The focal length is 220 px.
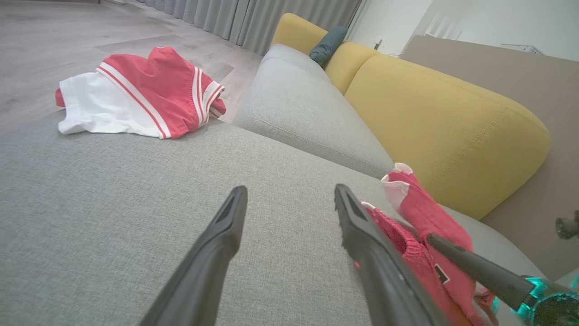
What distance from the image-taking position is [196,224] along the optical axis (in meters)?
0.220

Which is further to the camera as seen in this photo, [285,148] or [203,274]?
[285,148]

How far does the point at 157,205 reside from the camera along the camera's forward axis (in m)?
0.219

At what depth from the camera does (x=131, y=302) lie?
0.155m

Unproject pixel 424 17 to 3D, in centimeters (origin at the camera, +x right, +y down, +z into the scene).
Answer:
(97.3, -112.0, 153.8)

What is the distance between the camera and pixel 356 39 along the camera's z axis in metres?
2.702

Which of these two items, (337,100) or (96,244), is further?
(337,100)

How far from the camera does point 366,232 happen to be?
0.247ft

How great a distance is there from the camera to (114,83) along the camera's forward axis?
30.8 centimetres

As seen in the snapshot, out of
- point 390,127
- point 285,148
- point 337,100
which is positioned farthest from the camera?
point 337,100

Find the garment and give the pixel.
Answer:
(425, 217)

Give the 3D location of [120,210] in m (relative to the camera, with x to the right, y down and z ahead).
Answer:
(-0.157, 0.035, 0.201)

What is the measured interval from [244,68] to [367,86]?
154.5 cm

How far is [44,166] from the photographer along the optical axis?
20.7 cm

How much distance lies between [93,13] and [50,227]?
103.67 inches

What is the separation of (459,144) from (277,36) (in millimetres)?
2547

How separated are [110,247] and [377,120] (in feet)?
3.621

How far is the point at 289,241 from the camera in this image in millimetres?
248
